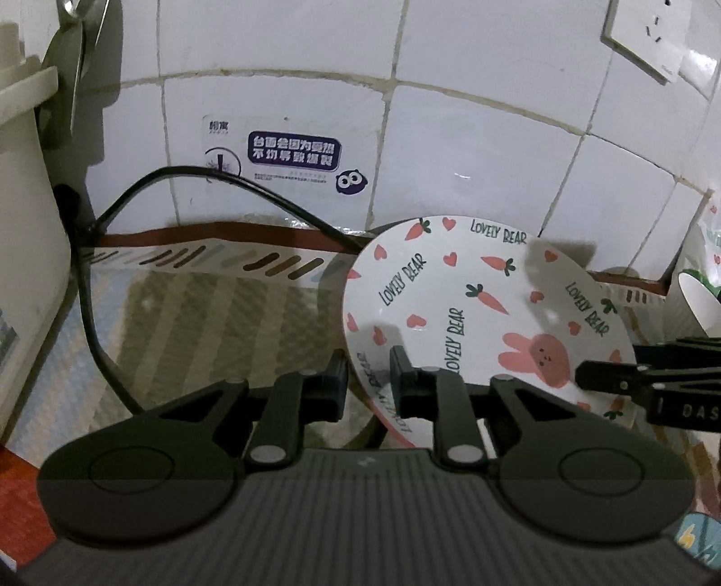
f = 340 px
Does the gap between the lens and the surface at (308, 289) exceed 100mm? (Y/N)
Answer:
Y.
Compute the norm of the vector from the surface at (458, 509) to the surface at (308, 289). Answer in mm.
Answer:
181
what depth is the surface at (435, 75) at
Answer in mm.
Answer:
177
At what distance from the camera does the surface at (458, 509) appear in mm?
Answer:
44
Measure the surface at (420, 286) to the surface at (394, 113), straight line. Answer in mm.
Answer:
115
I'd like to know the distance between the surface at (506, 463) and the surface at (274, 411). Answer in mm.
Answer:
55
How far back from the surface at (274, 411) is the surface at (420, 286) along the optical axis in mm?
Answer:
145
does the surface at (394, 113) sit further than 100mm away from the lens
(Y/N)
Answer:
Y.
